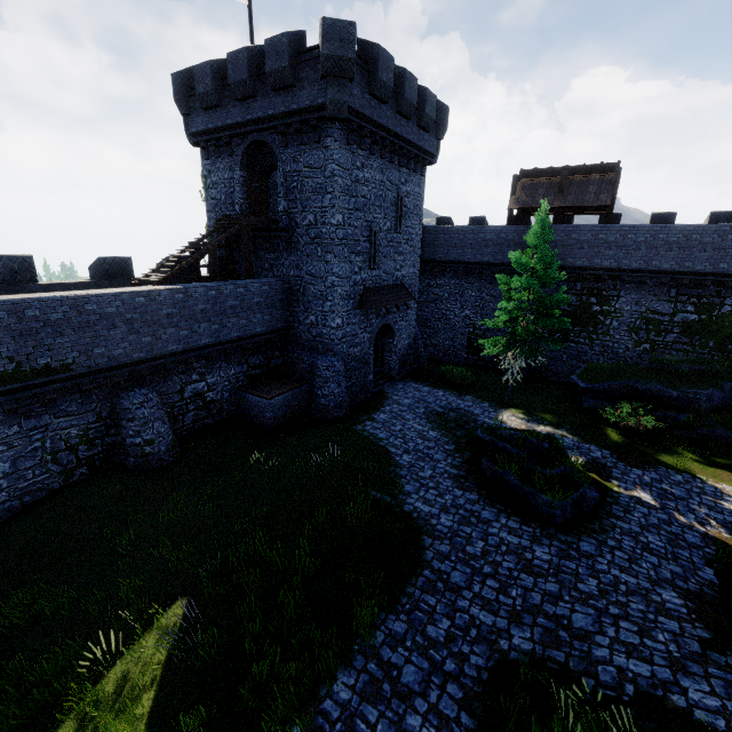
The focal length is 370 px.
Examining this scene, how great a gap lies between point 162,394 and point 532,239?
19.0 meters

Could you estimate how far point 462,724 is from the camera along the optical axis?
6.71 m

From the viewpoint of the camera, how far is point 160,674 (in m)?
7.48

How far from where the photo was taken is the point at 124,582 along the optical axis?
955 cm

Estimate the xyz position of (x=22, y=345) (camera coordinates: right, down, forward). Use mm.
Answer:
(-10249, -597, 10914)

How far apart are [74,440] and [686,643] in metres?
17.9

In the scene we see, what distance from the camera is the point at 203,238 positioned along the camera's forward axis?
675 inches

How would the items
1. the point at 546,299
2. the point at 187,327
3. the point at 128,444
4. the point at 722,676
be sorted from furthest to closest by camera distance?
the point at 546,299, the point at 187,327, the point at 128,444, the point at 722,676

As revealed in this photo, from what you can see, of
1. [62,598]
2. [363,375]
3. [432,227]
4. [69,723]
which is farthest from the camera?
[432,227]

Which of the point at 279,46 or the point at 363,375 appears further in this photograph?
the point at 363,375

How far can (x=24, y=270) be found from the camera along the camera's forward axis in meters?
13.9

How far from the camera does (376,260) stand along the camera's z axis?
67.5 ft

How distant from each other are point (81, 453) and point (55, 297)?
18.5ft

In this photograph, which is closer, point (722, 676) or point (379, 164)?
point (722, 676)

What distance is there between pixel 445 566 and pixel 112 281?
17310 millimetres

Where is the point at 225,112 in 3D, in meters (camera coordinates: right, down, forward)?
(-7.11, -12.85, 18.56)

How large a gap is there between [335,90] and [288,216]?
578cm

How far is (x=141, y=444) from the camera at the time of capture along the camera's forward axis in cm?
1391

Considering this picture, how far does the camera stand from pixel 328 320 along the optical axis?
1884 centimetres

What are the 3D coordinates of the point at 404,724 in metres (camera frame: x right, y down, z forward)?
(0.70, 6.53, 6.66)

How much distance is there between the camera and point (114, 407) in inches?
542

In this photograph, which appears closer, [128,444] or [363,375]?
[128,444]

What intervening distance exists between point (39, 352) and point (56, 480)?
185 inches
